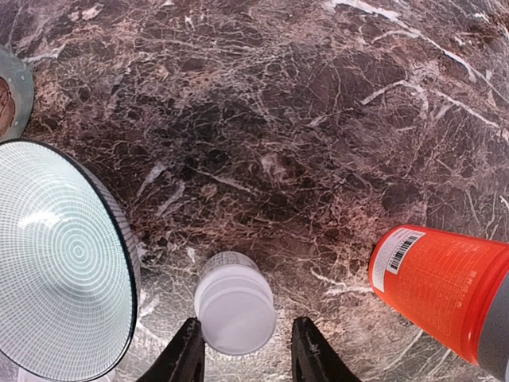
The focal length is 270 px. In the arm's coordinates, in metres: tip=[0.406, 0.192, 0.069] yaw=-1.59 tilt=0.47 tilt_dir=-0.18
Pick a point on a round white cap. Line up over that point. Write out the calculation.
Round white cap: pixel (237, 318)
Going straight down, the gripper lands at: (247, 329)
Error right in the picture: about -0.004 m
Error up in the picture: about 0.007 m
Picture right, in the arm's axes = (cos(yaw), sin(yaw)) = (cos(-1.59), sin(-1.59)) = (-0.019, -1.000)
Picture up, in the arm's axes = (-sin(yaw), cos(yaw)) = (1.000, -0.019)
Move = error right * picture right + error up * picture up = -0.004 * (-0.019, -1.000) + 0.007 * (1.000, -0.019) = (0.007, 0.004) m
New position = tip + move = (0.406, 0.192) + (0.007, 0.004) = (0.413, 0.196) m
Length of the move = sqrt(0.007^2 + 0.004^2) = 0.008 m
Already lined up (within 0.02 m)? 0.008 < 0.02, so yes
